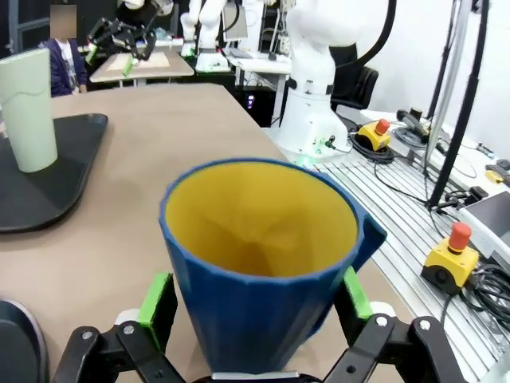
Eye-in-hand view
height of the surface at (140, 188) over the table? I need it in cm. The surface at (140, 188) is 0.0 centimetres above the table.
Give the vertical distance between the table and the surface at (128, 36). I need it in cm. The surface at (128, 36) is 15.0 centimetres above the table.
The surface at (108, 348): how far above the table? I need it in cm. The surface at (108, 348) is 8.3 centimetres above the table.
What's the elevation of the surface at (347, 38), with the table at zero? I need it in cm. Measured up from the table, the surface at (347, 38) is at 18.7 centimetres.
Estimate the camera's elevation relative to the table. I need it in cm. The lens's height over the table is 18.0 centimetres.
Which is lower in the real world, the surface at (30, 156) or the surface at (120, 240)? The one that's lower is the surface at (120, 240).
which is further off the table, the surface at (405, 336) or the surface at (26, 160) The one that's higher is the surface at (405, 336).
